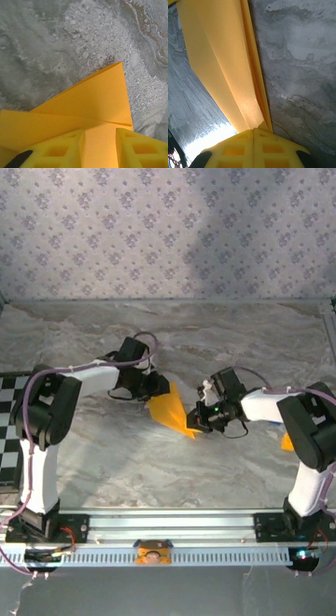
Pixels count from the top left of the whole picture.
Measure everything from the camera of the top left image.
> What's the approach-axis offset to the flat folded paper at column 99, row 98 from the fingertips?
That'd be 0.012 m.
